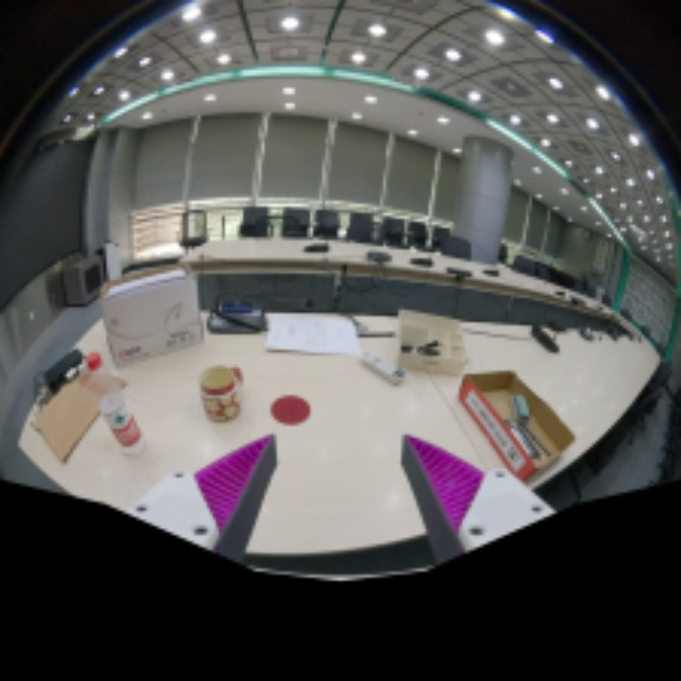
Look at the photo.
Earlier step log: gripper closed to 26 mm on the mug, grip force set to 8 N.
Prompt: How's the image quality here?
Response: It's brightly lit by ceiling lights but a bit soft, with strong fisheye distortion and black borders.

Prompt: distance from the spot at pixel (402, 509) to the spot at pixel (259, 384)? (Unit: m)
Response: Estimated: 0.44 m.

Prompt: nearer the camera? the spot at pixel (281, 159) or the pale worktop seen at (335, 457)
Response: The pale worktop seen at (335, 457) is nearer the lens.

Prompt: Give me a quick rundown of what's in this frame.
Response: A fisheye view from a gripper with purple-lined fingers over a pale table in a conference room, with a mug, bottles, boxes and papers on it and rows of black chairs behind.

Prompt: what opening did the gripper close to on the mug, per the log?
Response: 26 mm

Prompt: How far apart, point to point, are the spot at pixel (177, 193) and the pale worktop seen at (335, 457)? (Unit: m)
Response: Just about 5.29 m.

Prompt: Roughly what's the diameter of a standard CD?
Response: 12 cm

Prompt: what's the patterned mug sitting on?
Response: the pale table

